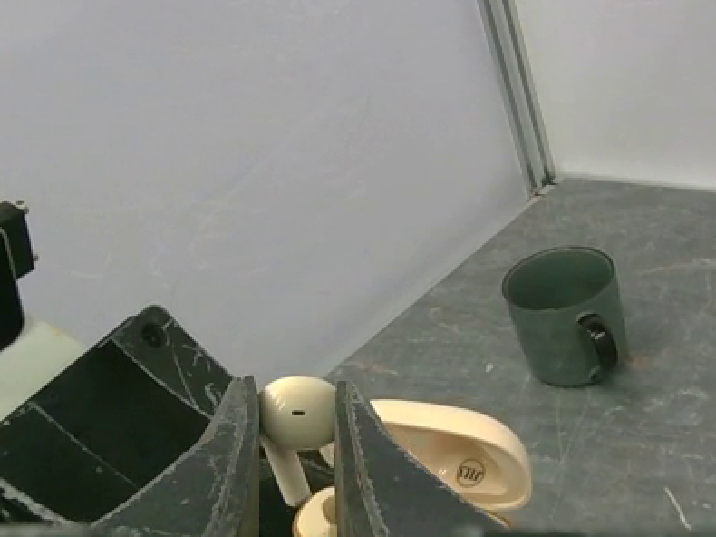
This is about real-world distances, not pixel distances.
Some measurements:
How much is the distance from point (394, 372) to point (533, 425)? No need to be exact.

Best guess: 6 inches.

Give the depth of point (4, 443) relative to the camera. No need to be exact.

I'd estimate 7 inches.

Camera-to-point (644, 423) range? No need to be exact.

The camera is 21 inches from point (644, 423).

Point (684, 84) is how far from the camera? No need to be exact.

Its depth is about 30 inches.

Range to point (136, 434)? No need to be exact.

It's roughly 8 inches from the lens.

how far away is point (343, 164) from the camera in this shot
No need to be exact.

Its depth is about 31 inches.

